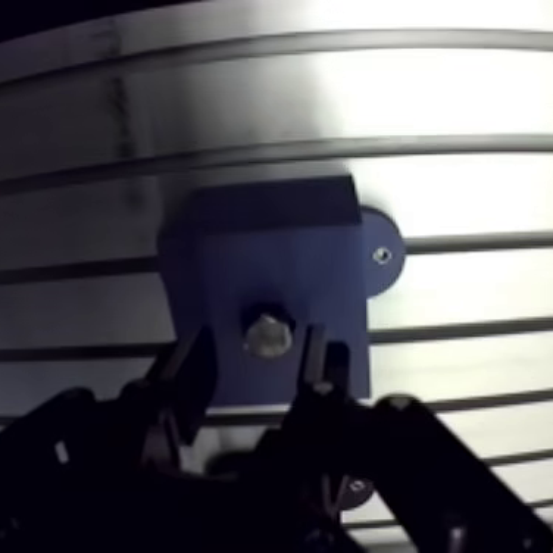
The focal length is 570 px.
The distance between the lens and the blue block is 7.7 inches.
